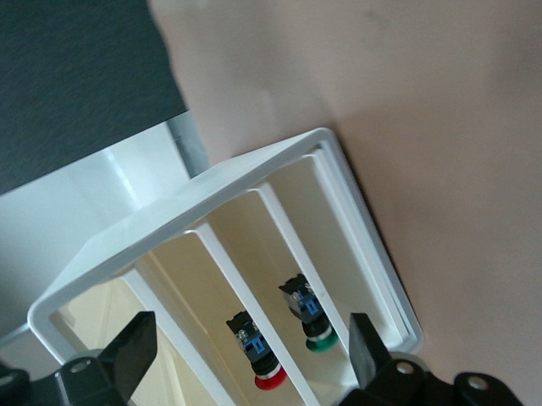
Input: Estimate the camera's range to the point at 494,220. Measure in mm. A rough figure will do. Tell me briefly.
Output: 231 millimeters, roughly.
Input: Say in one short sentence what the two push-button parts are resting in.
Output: They are resting in separate compartments of a divided bin.
Input: From this vantage point, how far off is the point at 477,110 in mm? A rough figure will do. Tell me briefly.
Output: 202 millimeters from the camera.
Input: what depth is the red button at 258,359 at
Measure in mm. A rough figure will do. Tell me briefly.
Output: Around 327 millimeters.
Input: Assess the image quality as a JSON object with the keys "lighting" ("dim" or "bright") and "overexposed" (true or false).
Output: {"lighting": "dim", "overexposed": false}
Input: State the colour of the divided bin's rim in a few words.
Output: White or pale grey
Input: Measure how far the red button at 258,359 and the point at 395,38 are from each other. Measure in mm. A rough figure will do. Tell me briefly.
Output: roughly 304 millimeters
